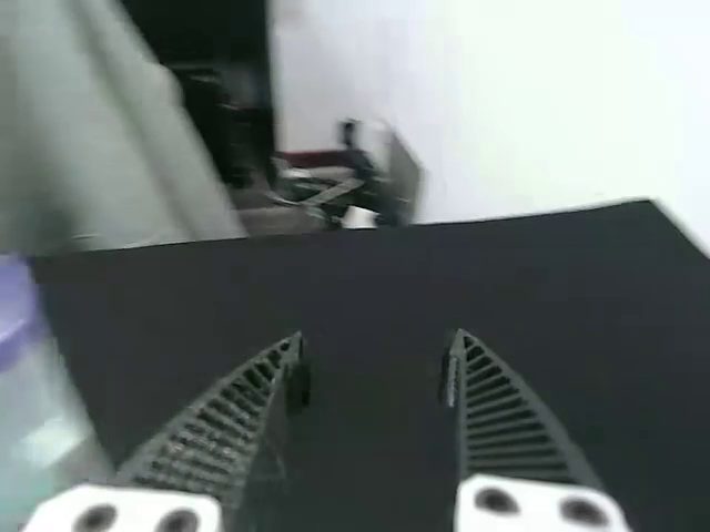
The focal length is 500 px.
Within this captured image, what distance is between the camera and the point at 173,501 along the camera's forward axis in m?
0.074

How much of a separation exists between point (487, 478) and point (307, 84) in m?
1.738

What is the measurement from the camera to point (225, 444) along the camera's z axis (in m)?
0.092

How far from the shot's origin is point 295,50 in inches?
63.78

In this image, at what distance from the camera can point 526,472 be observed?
0.089m

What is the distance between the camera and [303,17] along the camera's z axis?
154.8 cm

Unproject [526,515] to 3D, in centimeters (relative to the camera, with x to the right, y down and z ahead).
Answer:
(2.7, 3.9, 7.6)

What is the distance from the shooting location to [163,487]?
8.0 centimetres

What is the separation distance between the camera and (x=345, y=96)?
5.640 feet

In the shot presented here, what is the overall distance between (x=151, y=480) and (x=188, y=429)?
12mm

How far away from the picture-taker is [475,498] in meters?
0.078

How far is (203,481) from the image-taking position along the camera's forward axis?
8.2 cm

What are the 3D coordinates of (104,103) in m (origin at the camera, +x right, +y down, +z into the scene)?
(-0.265, -0.170, 0.549)

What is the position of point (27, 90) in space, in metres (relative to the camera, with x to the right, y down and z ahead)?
(-0.312, -0.165, 0.488)
